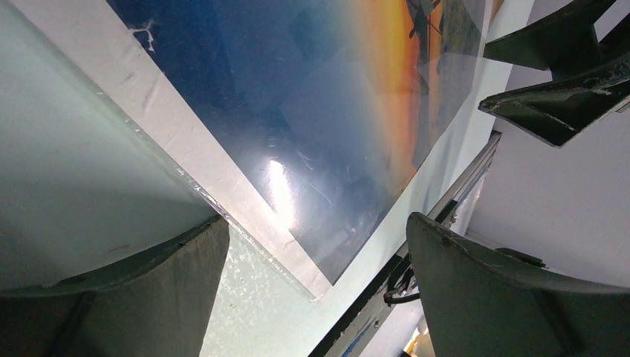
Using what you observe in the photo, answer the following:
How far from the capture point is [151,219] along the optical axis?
0.394 ft

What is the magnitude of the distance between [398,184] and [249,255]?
0.582 feet

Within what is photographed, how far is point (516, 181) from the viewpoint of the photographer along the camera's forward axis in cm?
66.8

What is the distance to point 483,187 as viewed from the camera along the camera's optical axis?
731 mm

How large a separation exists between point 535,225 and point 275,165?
0.738 meters

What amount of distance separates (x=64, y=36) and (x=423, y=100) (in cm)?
24.2

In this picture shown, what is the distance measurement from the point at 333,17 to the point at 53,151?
0.397 feet

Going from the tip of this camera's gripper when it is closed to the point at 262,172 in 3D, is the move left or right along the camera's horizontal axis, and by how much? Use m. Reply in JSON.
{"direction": "left", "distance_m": 0.025}

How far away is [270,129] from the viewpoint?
0.148 m

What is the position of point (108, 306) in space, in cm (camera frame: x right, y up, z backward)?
(-4.4, -2.7, -6.7)

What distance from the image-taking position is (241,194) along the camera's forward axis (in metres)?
0.151

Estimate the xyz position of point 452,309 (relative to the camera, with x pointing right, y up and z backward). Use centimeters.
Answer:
(4.1, -4.0, -9.7)

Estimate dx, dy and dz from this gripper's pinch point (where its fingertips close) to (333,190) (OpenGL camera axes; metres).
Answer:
(0.013, 0.012, -0.066)

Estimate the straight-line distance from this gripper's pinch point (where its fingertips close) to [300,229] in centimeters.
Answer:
5.8

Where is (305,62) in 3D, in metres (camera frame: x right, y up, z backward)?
(-0.005, 0.053, -0.147)

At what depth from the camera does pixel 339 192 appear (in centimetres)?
22.3

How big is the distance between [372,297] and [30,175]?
14.78 inches

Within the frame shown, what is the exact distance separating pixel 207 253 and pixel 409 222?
8.9 centimetres

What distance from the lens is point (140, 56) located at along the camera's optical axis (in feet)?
0.311

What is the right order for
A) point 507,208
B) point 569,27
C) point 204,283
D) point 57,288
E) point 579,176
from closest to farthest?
point 57,288 < point 204,283 < point 569,27 < point 579,176 < point 507,208

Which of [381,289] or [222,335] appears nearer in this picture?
[222,335]

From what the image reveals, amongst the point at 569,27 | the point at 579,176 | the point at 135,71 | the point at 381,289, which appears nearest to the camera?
the point at 135,71

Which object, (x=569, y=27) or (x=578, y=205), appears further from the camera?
(x=578, y=205)

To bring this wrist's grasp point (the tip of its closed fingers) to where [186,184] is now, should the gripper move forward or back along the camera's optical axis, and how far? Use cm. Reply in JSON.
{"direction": "back", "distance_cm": 2.4}

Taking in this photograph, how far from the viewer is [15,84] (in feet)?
0.252

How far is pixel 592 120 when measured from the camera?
258 millimetres

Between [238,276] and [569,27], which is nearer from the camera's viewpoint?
[238,276]
